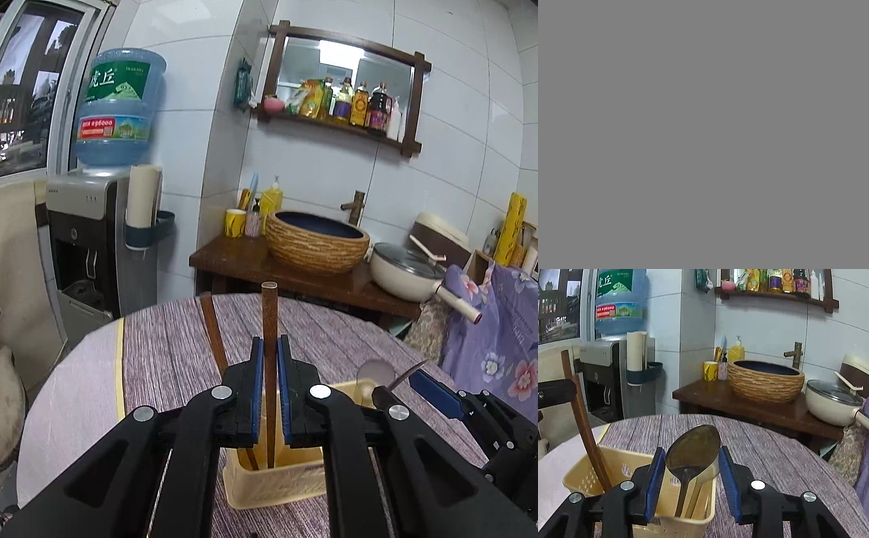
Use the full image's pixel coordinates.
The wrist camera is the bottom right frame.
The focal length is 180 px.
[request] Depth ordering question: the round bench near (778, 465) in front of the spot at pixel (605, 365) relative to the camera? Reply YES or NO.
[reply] YES
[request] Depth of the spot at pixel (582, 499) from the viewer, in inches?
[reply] 2.2 in, roughly.
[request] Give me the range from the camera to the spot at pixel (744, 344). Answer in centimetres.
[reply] The spot at pixel (744, 344) sits about 106.5 cm away.
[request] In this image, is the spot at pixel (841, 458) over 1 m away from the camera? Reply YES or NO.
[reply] NO
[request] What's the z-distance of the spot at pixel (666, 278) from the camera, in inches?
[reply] The camera is 28.5 in from the spot at pixel (666, 278).
